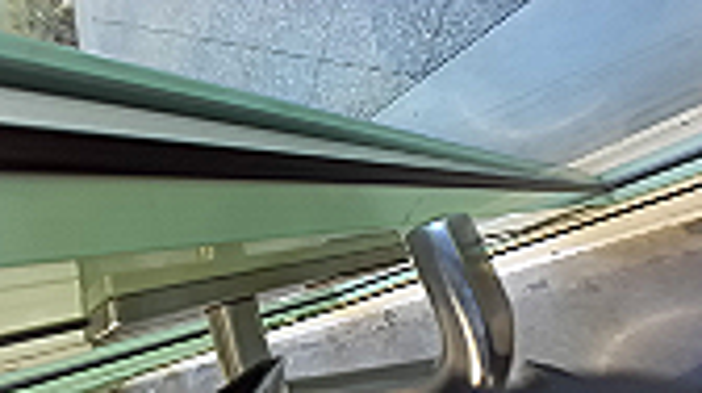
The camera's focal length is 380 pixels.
Along the camera's depth axis, how much farther is the spot at (545, 290) than the floor at (637, 324)?
A) 6.6 centimetres
B) 28.1 centimetres
C) 13.7 centimetres
D) 3.2 centimetres
C
Check whether the distance from the camera to the metal handle at (461, 298) is below 30 centimetres.
A) No
B) Yes
B
Estimate how far the metal handle at (461, 298) lies from the floor at (637, 324) in the physical scene.
A) 67.7 centimetres
B) 103.6 centimetres
C) 158.8 centimetres
B
hey which is further back, the spot at (595, 361) or the spot at (449, 211)
A) the spot at (595, 361)
B) the spot at (449, 211)
A
Find which of the spot at (106, 244) and the spot at (653, 194) lies farther from the camera.
A) the spot at (106, 244)
B) the spot at (653, 194)
B
what is distance of the spot at (683, 344) to the camera
A) 25.8 centimetres
B) 46.9 centimetres
C) 85.2 centimetres
D) 154.8 centimetres
C
how far away is the spot at (240, 52) from the camera in this shot
A) 27.8 centimetres
B) 130.9 centimetres
C) 60.3 centimetres
D) 12.8 centimetres
B
How far does the spot at (449, 211) sit from the spot at (595, 361)?
A) 44.9 centimetres
B) 97.4 centimetres
B
